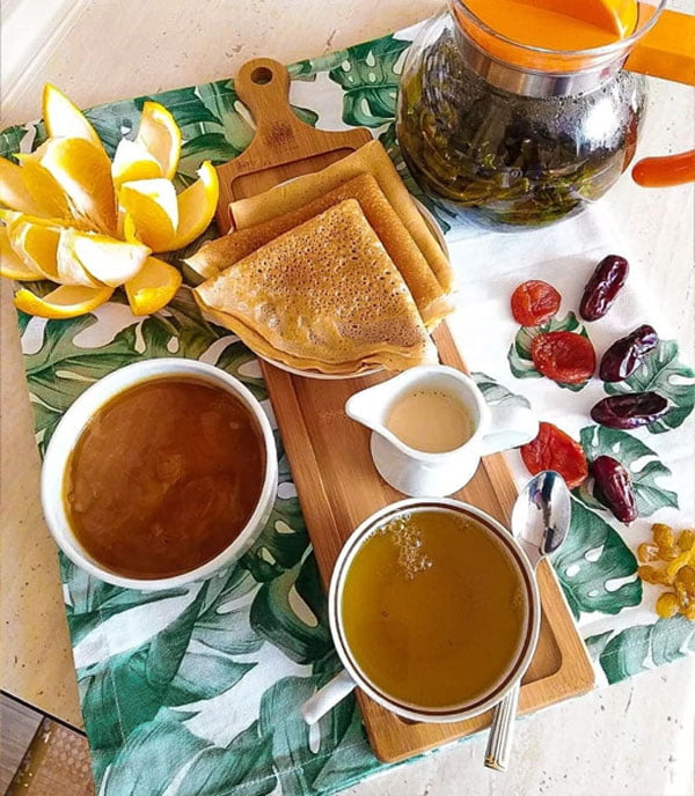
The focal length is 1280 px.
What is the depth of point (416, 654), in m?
0.559
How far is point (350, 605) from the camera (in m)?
0.564
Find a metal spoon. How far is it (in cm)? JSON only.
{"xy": [536, 542], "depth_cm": 60.3}
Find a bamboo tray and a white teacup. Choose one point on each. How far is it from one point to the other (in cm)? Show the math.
Bamboo tray: at (345, 441), depth ≈ 62.2 cm
White teacup: at (352, 662), depth ≈ 54.8 cm
Gap in the image plane ≈ 9.2 cm
Depth gap = 62.2 - 54.8 = 7.4 cm
Distance = √(gap in the image plane² + depth gap²) = √(9.2² + 7.4²) = 11.8 cm
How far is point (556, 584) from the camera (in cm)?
59.6
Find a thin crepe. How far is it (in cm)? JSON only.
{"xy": [377, 220], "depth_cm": 63.3}
